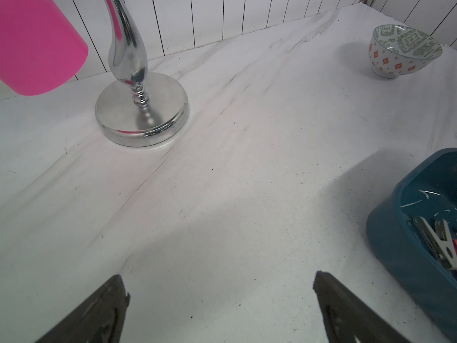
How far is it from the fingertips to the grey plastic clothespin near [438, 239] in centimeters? 29.3
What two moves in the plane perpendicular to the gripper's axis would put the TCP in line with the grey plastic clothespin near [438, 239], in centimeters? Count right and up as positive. 26.3, -8.0
